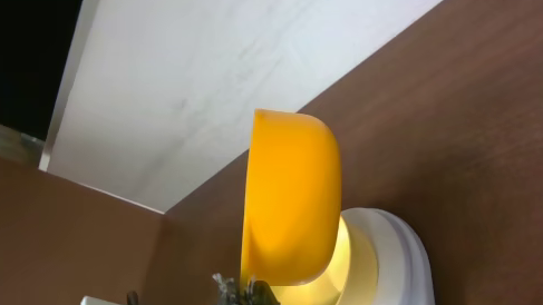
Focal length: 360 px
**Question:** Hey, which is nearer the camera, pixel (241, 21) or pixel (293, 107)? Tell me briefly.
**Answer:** Pixel (241, 21), it seems.

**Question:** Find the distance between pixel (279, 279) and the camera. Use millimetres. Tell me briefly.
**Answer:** Close to 102 millimeters.

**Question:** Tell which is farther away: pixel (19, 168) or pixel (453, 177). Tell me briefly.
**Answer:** Pixel (19, 168) is more distant.

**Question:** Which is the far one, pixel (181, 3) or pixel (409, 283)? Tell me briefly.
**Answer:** Pixel (181, 3), it's more distant.

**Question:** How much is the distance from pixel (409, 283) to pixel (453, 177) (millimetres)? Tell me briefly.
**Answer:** They're about 111 millimeters apart.

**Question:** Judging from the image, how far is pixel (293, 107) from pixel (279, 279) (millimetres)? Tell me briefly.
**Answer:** My estimate is 567 millimeters.

